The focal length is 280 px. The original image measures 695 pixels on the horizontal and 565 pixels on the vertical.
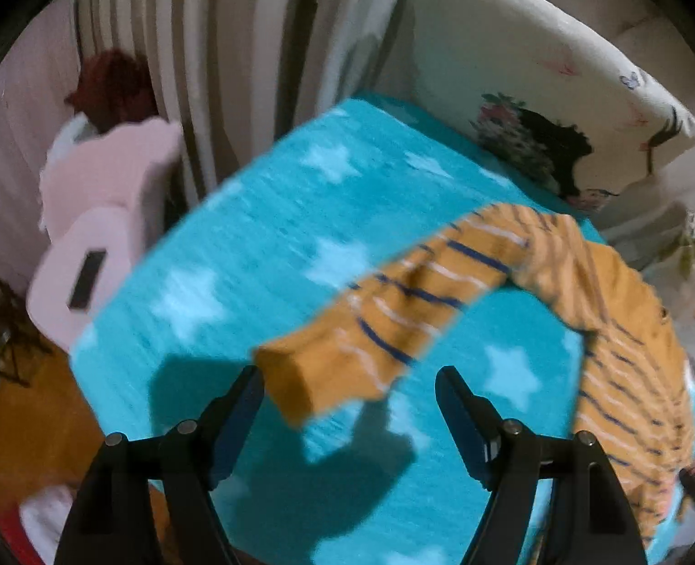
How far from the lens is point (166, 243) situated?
162mm

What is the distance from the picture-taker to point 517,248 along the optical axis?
0.543 ft

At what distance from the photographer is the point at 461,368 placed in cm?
15.7

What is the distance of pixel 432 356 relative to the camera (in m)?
0.16

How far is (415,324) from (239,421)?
0.10 meters

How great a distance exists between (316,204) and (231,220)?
6.1 centimetres

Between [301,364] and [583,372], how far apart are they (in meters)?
0.23

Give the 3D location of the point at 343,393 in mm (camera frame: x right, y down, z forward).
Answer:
(-2, 55, 131)

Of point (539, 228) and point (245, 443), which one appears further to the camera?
point (539, 228)

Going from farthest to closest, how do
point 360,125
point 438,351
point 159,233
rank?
point 159,233, point 360,125, point 438,351

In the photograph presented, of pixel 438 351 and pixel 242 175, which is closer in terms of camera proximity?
pixel 438 351

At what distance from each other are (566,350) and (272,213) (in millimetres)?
258

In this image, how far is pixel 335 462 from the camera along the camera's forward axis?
121 mm

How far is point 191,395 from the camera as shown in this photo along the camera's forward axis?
0.12 metres

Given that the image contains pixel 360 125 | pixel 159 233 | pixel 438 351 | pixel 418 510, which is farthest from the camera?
pixel 159 233

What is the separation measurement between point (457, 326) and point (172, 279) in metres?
0.19

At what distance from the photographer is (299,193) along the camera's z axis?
7.87 inches

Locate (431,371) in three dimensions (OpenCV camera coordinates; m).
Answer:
(0.050, 0.052, 0.154)

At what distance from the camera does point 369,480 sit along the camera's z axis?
11.8 cm

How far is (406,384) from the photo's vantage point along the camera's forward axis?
148 mm

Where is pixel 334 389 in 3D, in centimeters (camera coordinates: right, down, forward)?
(-0.6, 5.2, 13.1)

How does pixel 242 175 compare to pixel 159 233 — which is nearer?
pixel 242 175

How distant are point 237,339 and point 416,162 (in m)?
0.22
